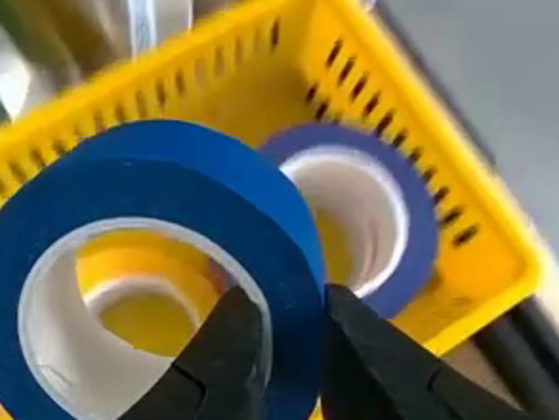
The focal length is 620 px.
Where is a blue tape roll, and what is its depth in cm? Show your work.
Location: (350, 172)
Edges: (315, 124), (423, 288)
Span in the image = √((423 - 315)² + (288 - 124)²) = 196 px
Physical span ≈ 5.4 cm
Depth = focal length · physical span / span in the image = 620 · 5.4 / 196 = 17.1 cm
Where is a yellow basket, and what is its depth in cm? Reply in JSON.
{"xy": [290, 62], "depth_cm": 21.2}
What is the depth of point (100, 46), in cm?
21.5
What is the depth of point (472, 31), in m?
1.108
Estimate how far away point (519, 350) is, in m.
0.194
